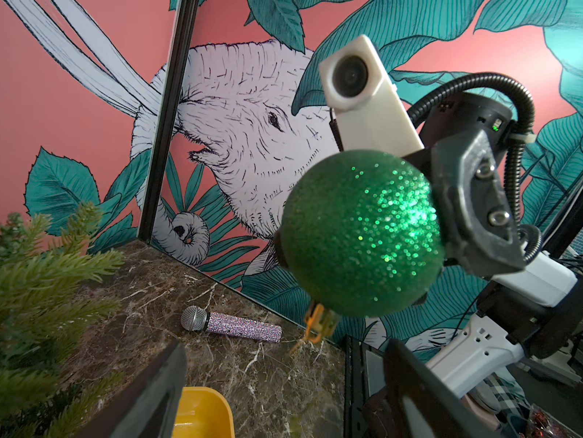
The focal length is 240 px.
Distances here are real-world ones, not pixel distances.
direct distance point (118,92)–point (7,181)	11 in
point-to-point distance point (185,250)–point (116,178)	11 in
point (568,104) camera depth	20 in
